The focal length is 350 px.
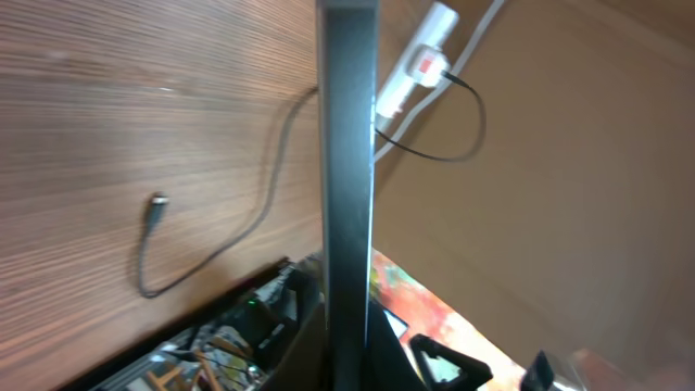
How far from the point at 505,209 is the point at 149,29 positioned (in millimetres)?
856

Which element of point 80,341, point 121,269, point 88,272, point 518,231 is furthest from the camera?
point 518,231

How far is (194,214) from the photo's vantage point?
13.89 inches

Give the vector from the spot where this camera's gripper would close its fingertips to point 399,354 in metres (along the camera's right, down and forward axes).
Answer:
(0.010, -0.004, -0.030)

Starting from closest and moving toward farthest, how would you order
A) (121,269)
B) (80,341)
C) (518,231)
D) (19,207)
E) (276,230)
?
(19,207) < (121,269) < (80,341) < (276,230) < (518,231)

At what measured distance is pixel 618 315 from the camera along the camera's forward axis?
0.81 m

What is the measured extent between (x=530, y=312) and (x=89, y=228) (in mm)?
955

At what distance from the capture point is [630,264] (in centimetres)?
77.8

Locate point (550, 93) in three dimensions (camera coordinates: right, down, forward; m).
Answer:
(0.457, -0.233, 0.792)

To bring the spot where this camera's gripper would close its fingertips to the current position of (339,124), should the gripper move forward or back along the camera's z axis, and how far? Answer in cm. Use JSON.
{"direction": "back", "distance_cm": 4.1}

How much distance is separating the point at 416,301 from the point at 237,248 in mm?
2316

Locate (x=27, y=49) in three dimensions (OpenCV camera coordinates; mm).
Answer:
(-147, -68, 160)

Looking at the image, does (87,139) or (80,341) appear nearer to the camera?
(87,139)

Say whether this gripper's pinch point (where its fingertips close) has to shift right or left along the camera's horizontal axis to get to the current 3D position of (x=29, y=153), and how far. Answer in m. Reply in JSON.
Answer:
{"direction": "left", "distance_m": 0.172}

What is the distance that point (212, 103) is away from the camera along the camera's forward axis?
0.27 metres

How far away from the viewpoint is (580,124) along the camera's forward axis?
2.546ft

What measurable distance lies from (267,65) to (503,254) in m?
0.81

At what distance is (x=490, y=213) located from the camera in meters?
0.90

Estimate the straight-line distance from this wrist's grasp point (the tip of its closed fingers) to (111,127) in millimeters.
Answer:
206

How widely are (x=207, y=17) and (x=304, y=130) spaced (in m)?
0.21

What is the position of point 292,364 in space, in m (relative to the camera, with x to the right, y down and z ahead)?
(-0.010, 0.030, 0.062)

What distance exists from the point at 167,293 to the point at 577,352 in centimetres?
93.7

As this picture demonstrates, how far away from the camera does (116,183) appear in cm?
25.0

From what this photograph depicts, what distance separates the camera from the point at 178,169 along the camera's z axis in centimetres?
29.2

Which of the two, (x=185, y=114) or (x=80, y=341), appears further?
(x=80, y=341)

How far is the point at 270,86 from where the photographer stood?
31.9 cm

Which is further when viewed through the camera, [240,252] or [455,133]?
[455,133]
